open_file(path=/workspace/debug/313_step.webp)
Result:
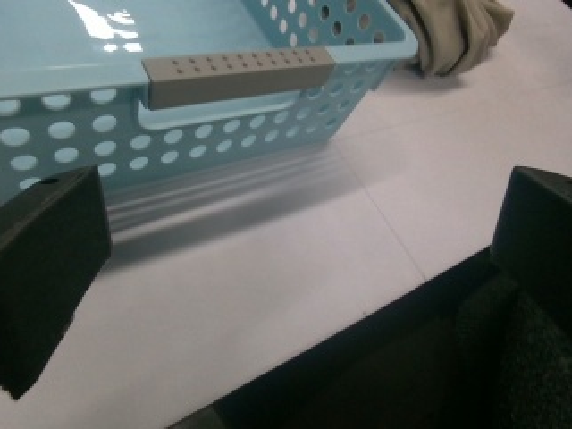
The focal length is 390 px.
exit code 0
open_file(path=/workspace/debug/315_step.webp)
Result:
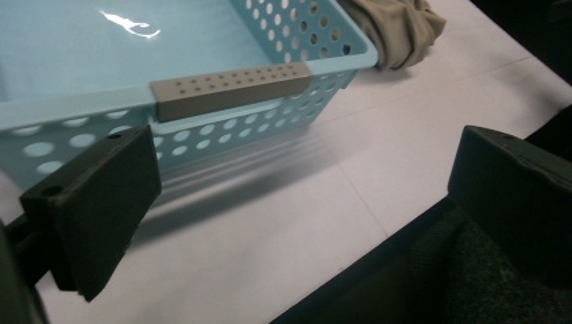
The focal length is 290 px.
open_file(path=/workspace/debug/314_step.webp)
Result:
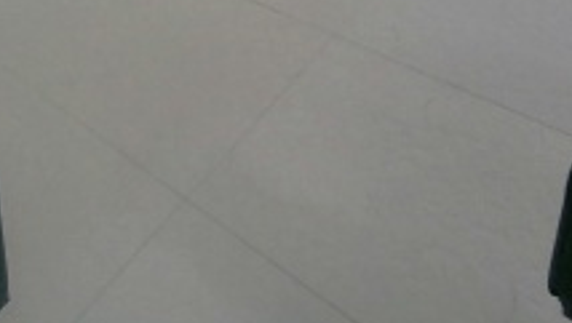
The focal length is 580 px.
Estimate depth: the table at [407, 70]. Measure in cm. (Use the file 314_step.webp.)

22.8

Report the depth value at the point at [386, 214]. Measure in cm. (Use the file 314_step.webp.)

19.7

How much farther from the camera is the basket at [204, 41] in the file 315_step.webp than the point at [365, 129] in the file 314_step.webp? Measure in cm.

4.3

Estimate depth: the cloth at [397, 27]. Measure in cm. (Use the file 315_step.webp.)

28.9

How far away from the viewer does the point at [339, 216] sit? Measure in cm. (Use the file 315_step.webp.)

21.1

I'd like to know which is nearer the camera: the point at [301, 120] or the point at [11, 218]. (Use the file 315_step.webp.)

point at [11, 218]

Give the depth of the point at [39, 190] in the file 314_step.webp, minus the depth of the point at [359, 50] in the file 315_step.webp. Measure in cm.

3.1

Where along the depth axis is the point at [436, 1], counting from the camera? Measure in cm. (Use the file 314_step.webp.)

24.4

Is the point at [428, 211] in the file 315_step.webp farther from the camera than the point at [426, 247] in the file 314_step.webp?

Yes

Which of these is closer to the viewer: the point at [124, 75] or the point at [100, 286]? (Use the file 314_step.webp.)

point at [100, 286]

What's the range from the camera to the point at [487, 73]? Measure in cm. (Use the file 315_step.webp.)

44.0

